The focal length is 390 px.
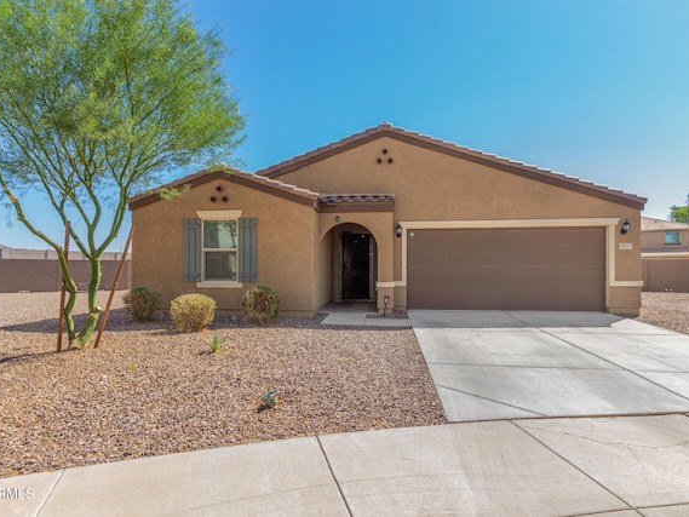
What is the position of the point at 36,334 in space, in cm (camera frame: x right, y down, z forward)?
(-656, 162, 815)

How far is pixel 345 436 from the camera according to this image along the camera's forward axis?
3798mm

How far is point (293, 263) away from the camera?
1023cm

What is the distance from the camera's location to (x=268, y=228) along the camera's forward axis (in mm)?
10288

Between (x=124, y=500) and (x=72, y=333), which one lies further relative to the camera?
(x=72, y=333)

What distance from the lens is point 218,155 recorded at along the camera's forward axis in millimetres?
7901

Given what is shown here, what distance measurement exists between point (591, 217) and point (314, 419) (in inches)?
418

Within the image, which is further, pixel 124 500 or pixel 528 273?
pixel 528 273

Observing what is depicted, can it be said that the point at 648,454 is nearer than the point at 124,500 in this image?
No

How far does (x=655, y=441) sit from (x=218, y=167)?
8069mm

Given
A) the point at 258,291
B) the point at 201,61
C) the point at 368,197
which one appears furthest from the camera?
the point at 368,197

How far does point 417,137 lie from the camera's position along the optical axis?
11.9 meters

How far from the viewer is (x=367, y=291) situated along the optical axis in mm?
14341

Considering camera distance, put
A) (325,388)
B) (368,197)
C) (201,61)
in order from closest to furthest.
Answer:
(325,388)
(201,61)
(368,197)

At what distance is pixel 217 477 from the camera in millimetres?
3095

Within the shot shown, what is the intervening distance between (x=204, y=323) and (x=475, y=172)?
8613mm

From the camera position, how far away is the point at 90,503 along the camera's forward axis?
9.02 ft

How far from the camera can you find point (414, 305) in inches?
464

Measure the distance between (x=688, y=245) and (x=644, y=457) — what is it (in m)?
29.3

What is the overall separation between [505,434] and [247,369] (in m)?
3.55

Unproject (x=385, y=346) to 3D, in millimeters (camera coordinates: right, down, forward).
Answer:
(764, 1651, 7287)

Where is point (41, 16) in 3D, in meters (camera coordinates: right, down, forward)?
(-4.20, -3.36, 5.30)

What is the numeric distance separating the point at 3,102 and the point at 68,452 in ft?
16.3
